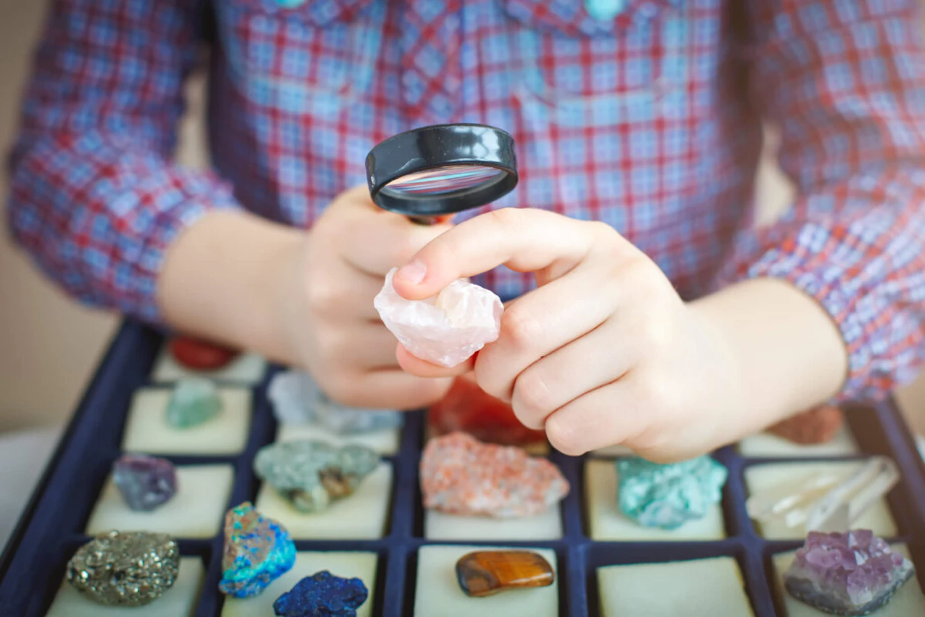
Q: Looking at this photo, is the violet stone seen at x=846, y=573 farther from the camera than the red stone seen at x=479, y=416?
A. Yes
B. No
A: B.
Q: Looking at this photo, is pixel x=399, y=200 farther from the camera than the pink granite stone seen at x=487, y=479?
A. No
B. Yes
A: A.
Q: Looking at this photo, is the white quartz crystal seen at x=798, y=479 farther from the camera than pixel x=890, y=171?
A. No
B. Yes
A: A.
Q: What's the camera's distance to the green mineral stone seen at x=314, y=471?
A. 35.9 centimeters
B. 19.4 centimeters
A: A.
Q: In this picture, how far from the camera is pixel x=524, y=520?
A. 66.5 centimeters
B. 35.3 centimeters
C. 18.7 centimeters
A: B.
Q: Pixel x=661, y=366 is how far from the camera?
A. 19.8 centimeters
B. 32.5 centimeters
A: B.
